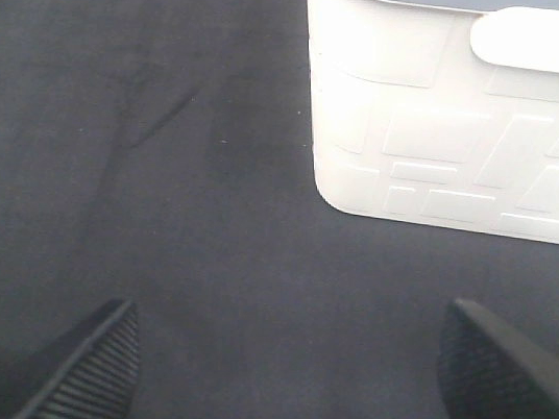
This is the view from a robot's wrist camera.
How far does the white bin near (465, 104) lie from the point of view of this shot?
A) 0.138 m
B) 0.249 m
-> B) 0.249 m
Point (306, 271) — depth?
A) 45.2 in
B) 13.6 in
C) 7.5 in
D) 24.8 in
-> B) 13.6 in
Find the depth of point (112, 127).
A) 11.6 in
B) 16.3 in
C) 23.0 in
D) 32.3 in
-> B) 16.3 in
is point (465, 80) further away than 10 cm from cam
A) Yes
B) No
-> A) Yes
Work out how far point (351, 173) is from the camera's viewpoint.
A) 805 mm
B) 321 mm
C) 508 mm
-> B) 321 mm
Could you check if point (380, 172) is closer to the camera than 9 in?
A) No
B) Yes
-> A) No
